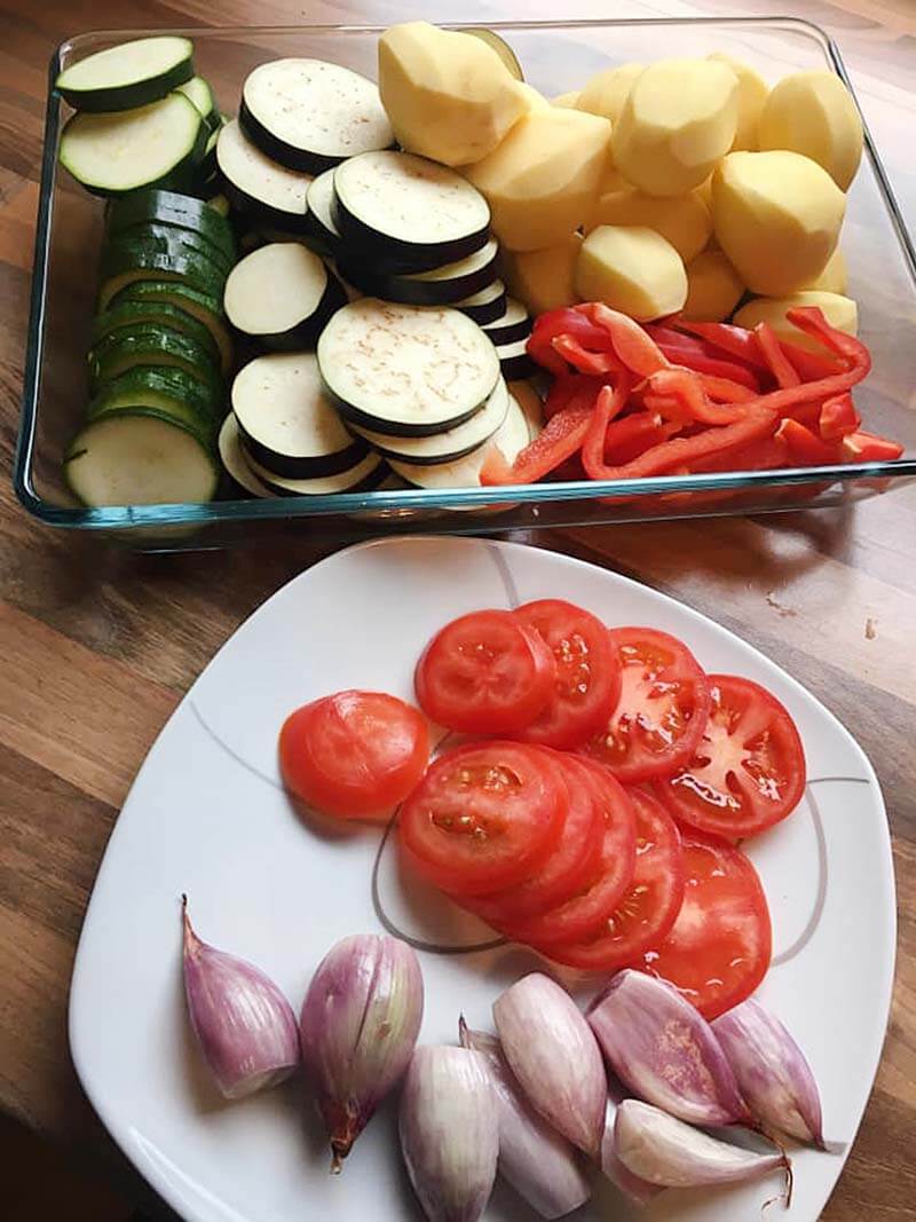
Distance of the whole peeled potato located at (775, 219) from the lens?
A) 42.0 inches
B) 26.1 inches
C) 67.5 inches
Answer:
B
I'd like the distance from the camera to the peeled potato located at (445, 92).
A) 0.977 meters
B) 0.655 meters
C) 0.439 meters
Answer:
B
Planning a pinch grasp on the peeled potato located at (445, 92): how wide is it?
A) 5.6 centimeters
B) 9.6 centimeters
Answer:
A
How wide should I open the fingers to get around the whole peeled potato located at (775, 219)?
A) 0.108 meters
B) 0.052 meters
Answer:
B
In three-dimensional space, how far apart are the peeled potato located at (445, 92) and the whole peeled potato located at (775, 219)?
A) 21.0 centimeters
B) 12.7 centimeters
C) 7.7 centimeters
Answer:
B
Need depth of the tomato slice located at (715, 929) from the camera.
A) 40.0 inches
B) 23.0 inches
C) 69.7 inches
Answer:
B
